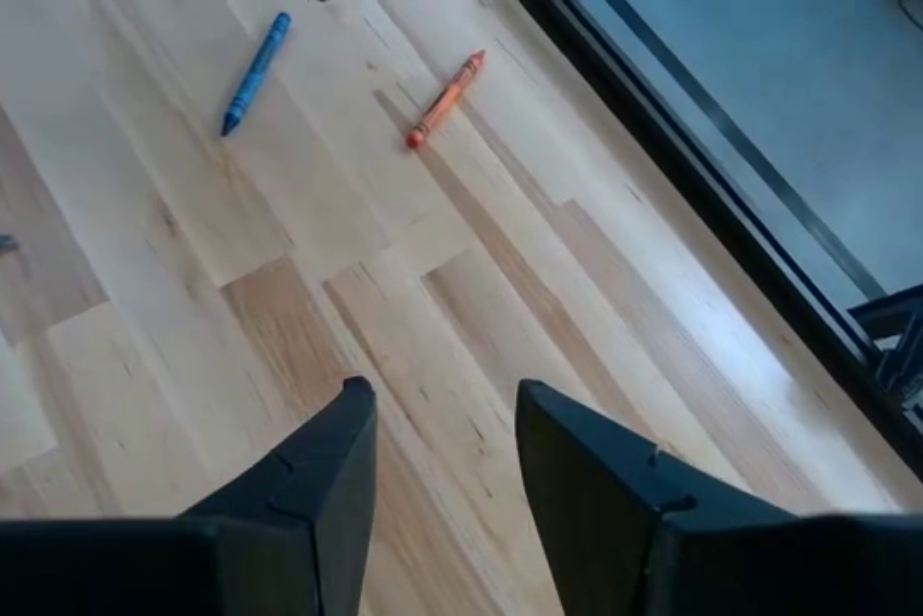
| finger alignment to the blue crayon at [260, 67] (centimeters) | left: 9 / up: 7 |
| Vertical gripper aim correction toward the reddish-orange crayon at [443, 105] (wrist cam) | up |
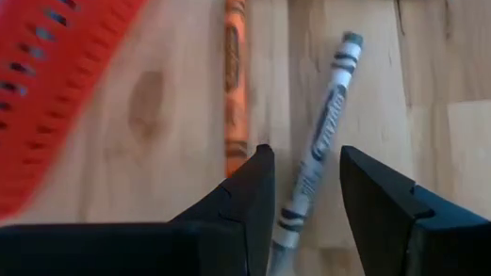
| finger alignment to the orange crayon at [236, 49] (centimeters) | left: 3 / up: 3 |
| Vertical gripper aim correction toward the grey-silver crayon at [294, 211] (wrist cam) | down |
